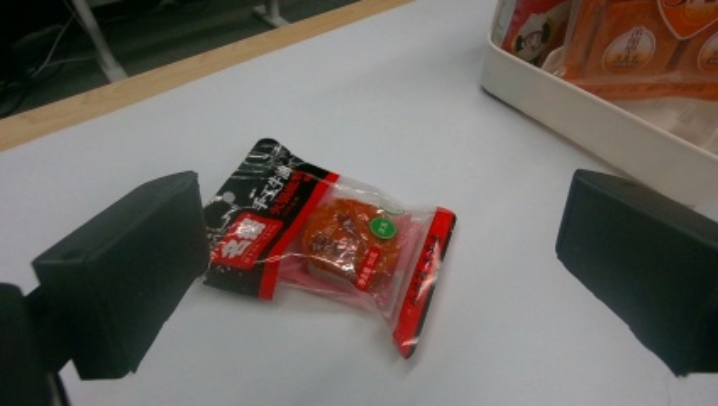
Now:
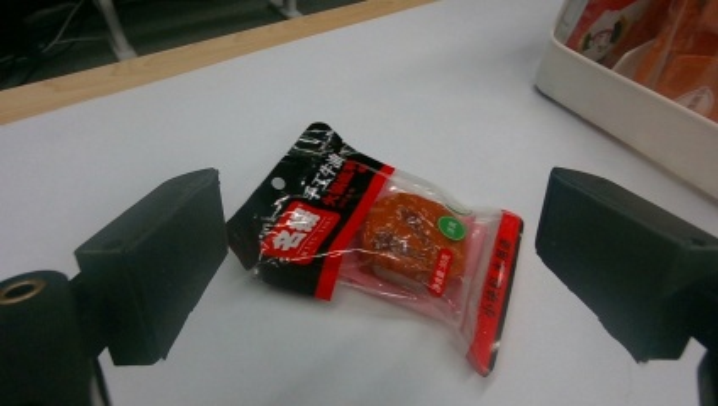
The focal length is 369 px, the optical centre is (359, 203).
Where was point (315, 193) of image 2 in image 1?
[263, 204]
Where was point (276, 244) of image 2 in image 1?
[224, 252]
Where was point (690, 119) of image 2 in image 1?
[613, 112]
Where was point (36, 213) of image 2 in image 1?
[10, 239]
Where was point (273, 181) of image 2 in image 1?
[224, 195]
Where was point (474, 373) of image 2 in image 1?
[400, 357]
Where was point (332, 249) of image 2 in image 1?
[272, 254]
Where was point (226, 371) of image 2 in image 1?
[178, 367]
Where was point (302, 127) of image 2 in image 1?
[252, 143]
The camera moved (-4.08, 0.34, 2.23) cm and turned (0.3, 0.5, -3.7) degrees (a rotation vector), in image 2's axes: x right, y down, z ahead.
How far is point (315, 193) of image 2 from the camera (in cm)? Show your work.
Same point in image 1: (263, 204)
Lens distortion: small
Corrected for the turn = (263, 204) rotated by (-0.3, -0.5, 3.7) degrees = (260, 200)
Shift in x = 260 − 315 = -55 px
Pixels from centre = 260 − 359 = -99 px
Depth = (focal length × move right − pixels from centre × move ahead) / shift = (369 × (-4.08) − (-99) × 2.23) / (-55) = (-1505.52 − (-220.77)) / (-55) = -1284.75 / (-55) = 23.4 cm
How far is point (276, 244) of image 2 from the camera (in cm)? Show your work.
Same point in image 1: (224, 252)
Lens distortion: small
Corrected for the turn = (224, 252) rotated by (-0.3, -0.5, 3.7) degrees = (217, 245)
Shift in x = 217 − 276 = -59 px
Pixels from centre = 217 − 359 = -142 px
Depth = (focal length × move right − pixels from centre × move ahead) / shift = (369 × (-4.08) − (-142) × 2.23) / (-59) = (-1505.52 − (-316.66)) / (-59) = -1188.86 / (-59) = 20.2 cm
